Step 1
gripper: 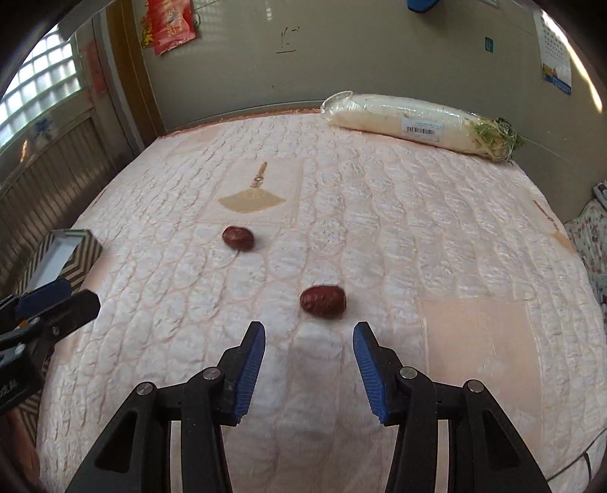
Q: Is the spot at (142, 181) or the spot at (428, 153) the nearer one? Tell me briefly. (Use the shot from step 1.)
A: The spot at (428, 153).
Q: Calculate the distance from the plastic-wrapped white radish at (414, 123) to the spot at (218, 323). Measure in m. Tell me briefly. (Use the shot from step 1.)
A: It comes to 0.342 meters.
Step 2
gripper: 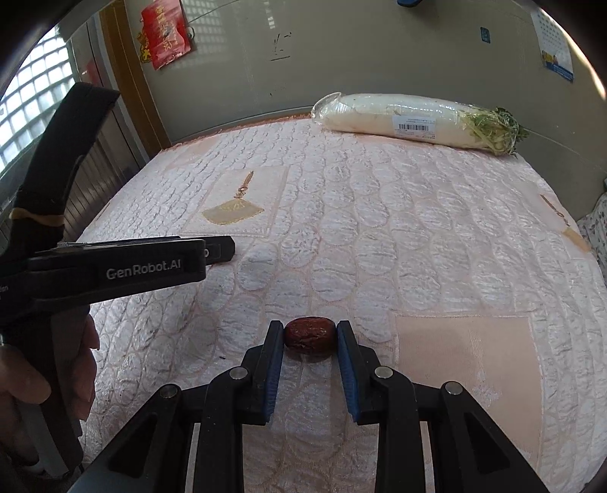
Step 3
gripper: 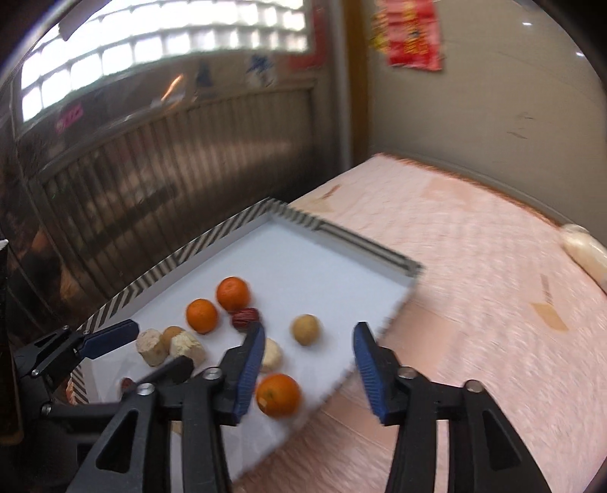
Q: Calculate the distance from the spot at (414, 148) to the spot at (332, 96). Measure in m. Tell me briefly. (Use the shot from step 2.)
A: About 0.149 meters.
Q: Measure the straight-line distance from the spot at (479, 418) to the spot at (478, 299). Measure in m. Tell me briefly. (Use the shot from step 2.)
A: 0.098 meters or so.
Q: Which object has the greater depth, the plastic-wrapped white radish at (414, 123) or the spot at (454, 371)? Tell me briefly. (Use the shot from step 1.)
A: The plastic-wrapped white radish at (414, 123).
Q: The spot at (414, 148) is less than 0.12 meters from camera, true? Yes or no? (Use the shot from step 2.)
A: No.
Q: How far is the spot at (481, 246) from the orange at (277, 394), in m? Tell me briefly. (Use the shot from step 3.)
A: The distance is about 0.315 meters.
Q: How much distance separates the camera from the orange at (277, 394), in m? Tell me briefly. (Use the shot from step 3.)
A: The orange at (277, 394) sits about 0.120 meters away.
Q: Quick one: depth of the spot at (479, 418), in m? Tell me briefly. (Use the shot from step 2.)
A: Roughly 0.046 meters from the viewpoint.
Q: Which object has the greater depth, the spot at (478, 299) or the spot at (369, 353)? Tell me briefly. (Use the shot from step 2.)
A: The spot at (478, 299), by depth.
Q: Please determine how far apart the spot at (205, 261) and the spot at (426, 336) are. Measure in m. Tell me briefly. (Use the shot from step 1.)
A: Around 0.177 meters.
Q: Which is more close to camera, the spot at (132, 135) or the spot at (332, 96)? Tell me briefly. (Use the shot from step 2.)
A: Going with the spot at (332, 96).
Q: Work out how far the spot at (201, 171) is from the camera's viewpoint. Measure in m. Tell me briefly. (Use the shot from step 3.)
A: The camera is 0.360 meters from the spot at (201, 171).
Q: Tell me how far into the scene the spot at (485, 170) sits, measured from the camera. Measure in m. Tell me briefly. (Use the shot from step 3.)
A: Roughly 0.486 meters from the viewpoint.
